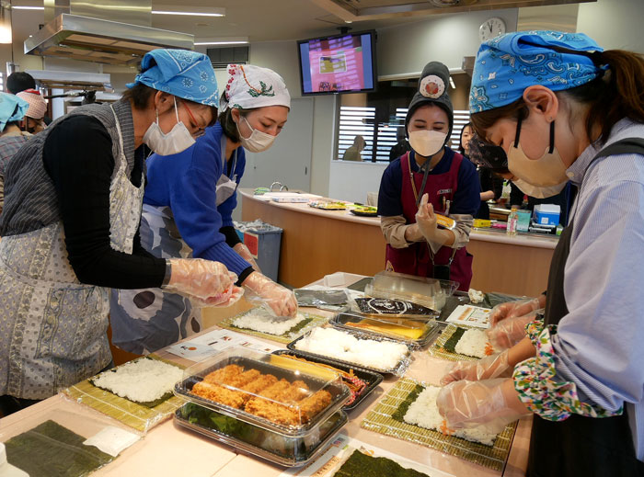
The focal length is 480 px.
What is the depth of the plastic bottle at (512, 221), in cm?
389.8
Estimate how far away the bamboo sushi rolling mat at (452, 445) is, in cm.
114.6
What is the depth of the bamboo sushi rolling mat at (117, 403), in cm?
121.4
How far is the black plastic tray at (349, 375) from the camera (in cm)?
141.5
